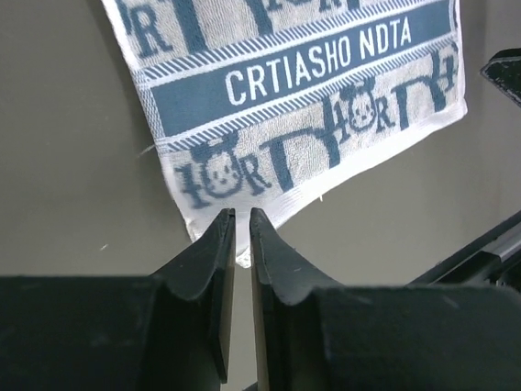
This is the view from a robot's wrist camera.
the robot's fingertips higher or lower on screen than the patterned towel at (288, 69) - lower
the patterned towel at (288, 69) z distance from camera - 20.4 cm
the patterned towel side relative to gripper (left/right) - right
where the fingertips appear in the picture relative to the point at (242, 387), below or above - above
